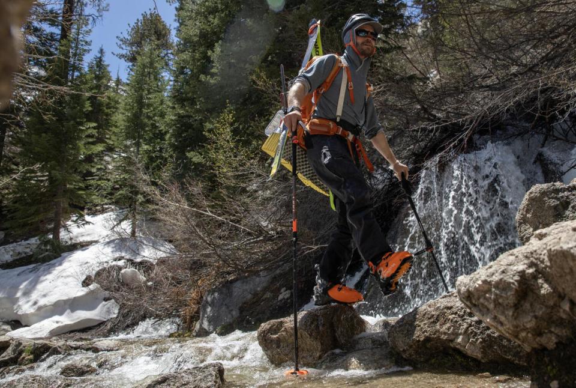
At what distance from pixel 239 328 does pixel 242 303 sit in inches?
19.5

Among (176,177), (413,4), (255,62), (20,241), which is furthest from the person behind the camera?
(20,241)

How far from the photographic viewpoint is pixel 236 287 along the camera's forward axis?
9.07 metres

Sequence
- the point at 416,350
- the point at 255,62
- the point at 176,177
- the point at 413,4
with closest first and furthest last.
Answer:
the point at 416,350
the point at 413,4
the point at 255,62
the point at 176,177

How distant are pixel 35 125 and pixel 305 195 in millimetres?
12569

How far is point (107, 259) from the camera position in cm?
1380

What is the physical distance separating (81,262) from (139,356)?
909 centimetres

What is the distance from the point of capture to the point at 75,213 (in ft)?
57.9

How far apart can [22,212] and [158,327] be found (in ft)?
31.5

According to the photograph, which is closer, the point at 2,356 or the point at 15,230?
the point at 2,356

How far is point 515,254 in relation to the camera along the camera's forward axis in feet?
7.80

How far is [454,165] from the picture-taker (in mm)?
7375

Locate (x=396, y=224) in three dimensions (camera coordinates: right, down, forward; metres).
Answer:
(1.79, 0.51, 7.82)

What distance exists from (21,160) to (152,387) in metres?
16.3

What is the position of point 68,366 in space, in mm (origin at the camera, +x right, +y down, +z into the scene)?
(-2571, 2010, 5543)

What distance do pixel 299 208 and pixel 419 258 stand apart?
113 inches

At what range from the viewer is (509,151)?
288 inches

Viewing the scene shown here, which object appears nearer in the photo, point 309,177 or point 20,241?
point 309,177

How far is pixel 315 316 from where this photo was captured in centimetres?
442

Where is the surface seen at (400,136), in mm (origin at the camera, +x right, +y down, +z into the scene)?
(2017, -1027, 8500)

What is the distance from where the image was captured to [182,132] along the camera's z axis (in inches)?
621

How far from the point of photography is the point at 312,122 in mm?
4395
